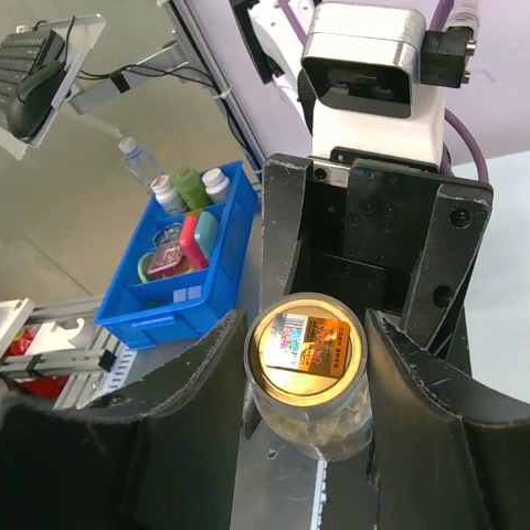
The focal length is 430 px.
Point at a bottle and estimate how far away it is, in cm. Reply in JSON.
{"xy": [167, 195], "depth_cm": 82.4}
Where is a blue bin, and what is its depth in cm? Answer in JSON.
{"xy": [149, 320], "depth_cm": 62.6}
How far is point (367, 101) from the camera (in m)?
0.183
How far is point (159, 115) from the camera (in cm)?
94.6
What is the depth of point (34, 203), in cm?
125.6
